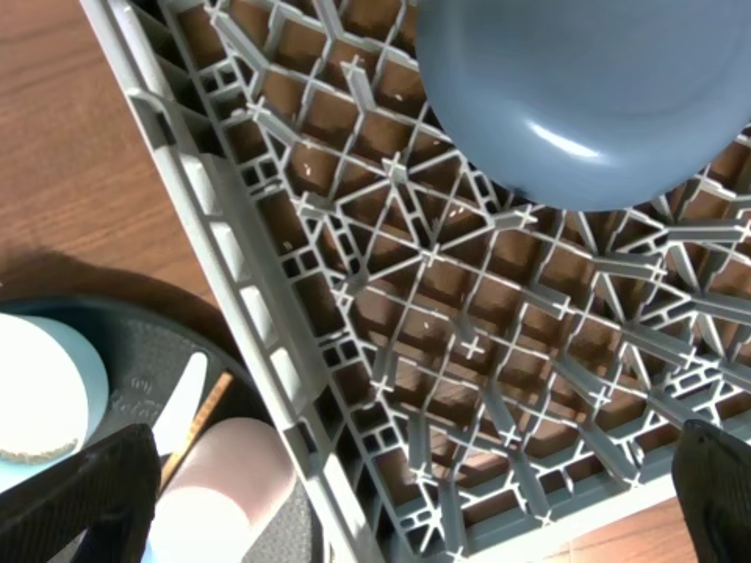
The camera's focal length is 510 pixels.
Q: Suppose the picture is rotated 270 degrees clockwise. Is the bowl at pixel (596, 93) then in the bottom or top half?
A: top
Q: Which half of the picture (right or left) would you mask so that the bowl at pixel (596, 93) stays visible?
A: left
